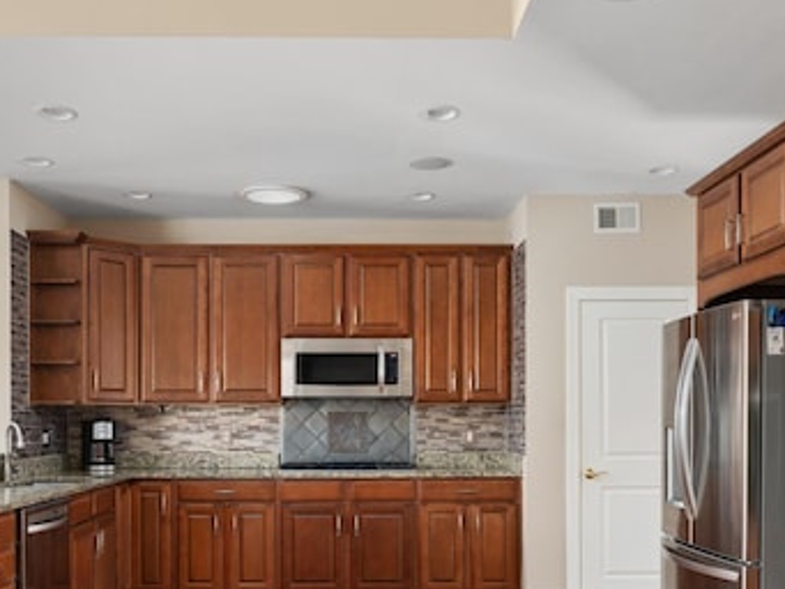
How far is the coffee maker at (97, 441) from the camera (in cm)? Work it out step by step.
Edge pixels: (99, 418), (99, 471)
Actual size ≈ 35.5 cm
Size in pixels = 471 - 418 = 53 px
Focal length ≈ 900 px
Depth = focal length × actual size / size in pixels = 900 × 35.5 / 53 = 602.8 cm
